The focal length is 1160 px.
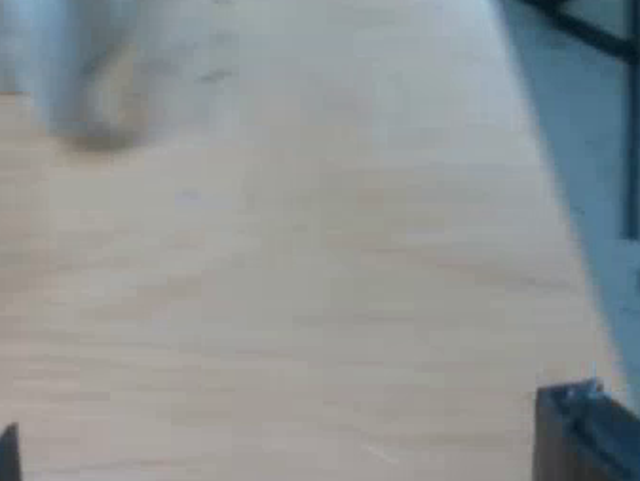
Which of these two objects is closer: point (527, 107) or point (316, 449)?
point (316, 449)

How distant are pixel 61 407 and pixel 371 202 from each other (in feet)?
0.41

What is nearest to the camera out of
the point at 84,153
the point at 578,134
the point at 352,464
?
the point at 352,464

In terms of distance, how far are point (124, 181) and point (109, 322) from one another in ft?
0.18

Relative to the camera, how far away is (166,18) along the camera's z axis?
44.1 cm

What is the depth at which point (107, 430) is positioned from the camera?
35.3 cm

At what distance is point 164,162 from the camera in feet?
1.33

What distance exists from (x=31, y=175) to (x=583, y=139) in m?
1.06

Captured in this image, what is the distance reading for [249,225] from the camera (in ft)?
1.29

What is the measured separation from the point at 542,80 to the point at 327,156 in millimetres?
1055

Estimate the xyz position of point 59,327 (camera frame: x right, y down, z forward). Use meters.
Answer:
(-0.084, 0.028, 0.370)

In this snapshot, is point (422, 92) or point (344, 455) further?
point (422, 92)

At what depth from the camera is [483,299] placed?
1.261 feet

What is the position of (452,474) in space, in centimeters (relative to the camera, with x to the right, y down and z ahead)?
(4.0, 7.0, 35.2)

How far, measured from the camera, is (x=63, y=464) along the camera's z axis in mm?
347

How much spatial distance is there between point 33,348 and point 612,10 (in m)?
1.22

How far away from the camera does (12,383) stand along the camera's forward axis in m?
0.36

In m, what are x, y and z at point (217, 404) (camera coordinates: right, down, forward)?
(-0.032, 0.051, 0.360)

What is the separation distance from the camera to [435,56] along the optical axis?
1.436ft

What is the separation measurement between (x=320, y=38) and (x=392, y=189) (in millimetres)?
72

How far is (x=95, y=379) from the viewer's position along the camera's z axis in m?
0.36

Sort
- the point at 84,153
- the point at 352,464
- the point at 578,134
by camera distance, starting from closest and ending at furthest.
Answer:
the point at 352,464, the point at 84,153, the point at 578,134

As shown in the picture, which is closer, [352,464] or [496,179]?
[352,464]
